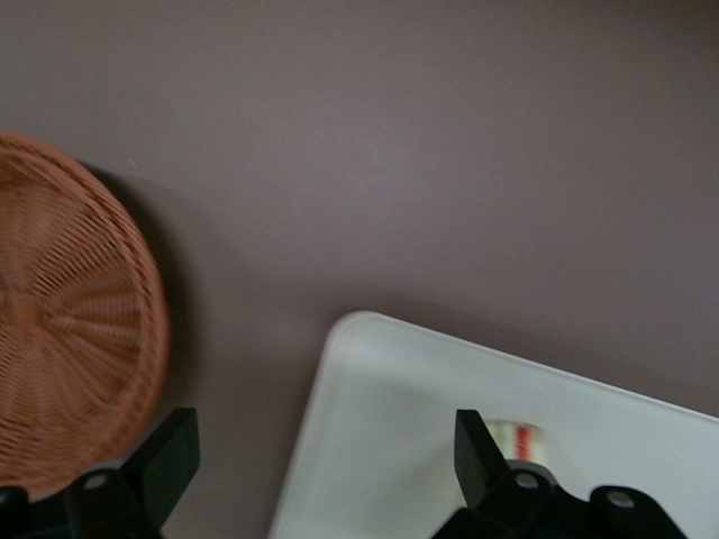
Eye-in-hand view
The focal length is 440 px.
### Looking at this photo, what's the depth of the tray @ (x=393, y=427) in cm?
37.9cm.

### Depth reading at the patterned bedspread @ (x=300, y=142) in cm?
Not in view.

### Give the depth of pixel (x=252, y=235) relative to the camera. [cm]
37.4cm.

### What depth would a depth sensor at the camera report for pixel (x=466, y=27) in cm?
34.7cm.

